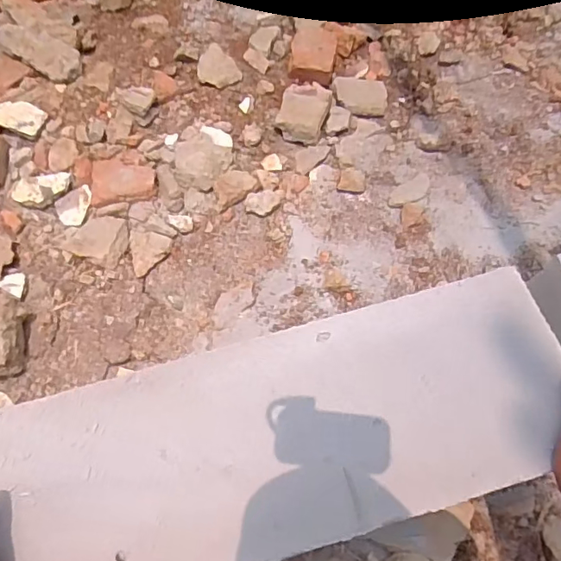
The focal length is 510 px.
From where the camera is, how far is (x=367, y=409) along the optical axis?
48.2 centimetres

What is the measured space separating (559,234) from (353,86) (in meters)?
0.413

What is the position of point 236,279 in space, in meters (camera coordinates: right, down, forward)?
(-0.066, -0.002, 0.749)

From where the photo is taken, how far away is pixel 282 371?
0.494m

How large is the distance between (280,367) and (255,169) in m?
0.421

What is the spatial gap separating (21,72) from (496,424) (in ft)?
2.975

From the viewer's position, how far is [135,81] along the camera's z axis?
2.902ft

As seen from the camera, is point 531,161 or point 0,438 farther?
point 531,161

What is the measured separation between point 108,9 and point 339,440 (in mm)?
921

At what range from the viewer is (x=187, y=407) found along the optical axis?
1.584 ft

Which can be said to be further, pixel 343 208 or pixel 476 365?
pixel 343 208

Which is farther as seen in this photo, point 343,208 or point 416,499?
point 343,208

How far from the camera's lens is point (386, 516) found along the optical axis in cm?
43.4

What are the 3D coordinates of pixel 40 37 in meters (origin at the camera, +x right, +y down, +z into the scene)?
(-0.407, -0.412, 0.861)

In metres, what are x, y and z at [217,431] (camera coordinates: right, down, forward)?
(-0.058, 0.141, 0.472)

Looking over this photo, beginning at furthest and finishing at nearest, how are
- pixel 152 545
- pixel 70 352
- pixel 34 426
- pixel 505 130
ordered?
pixel 505 130 > pixel 70 352 > pixel 34 426 > pixel 152 545

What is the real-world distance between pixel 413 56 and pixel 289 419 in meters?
0.727

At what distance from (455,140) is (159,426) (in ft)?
2.161

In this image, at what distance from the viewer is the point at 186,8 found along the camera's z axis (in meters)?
0.967

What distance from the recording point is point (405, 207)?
0.788 m

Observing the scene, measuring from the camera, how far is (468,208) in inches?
30.49

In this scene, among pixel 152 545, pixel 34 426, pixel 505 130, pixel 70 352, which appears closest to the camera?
pixel 152 545

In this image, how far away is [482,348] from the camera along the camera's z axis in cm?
49.6
